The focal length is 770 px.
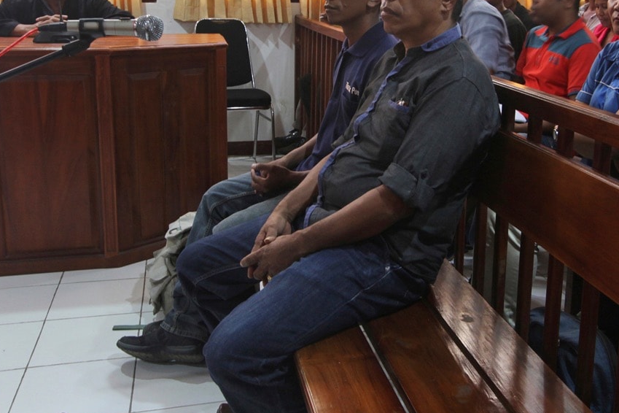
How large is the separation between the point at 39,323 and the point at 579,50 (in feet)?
7.28

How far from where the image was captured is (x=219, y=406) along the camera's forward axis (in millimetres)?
2238

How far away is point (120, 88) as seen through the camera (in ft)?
10.4

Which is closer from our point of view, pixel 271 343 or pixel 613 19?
pixel 271 343

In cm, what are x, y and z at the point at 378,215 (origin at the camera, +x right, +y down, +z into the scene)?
(15, 2, 168)

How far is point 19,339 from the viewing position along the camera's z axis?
2680 mm

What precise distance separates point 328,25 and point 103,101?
71.9 inches

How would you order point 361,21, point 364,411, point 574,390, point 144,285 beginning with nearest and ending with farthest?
point 364,411, point 574,390, point 361,21, point 144,285

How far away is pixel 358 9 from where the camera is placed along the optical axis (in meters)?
2.36

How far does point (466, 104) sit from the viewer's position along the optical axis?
165 centimetres

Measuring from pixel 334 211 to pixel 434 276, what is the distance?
0.29 metres

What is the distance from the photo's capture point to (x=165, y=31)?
544cm

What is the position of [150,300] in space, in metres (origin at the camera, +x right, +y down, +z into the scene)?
(-0.56, 0.33, 2.73)

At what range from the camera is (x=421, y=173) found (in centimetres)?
163

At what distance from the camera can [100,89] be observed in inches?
122

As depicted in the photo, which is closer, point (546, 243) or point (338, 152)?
point (546, 243)

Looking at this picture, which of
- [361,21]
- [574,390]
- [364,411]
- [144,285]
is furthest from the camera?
[144,285]

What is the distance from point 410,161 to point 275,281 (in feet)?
1.32

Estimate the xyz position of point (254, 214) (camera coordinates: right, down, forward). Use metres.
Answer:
(-0.17, 0.03, 2.37)

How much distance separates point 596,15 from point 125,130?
2483 mm

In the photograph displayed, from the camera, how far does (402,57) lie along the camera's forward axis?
201cm

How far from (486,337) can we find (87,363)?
1.41 metres

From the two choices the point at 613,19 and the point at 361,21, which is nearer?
the point at 613,19
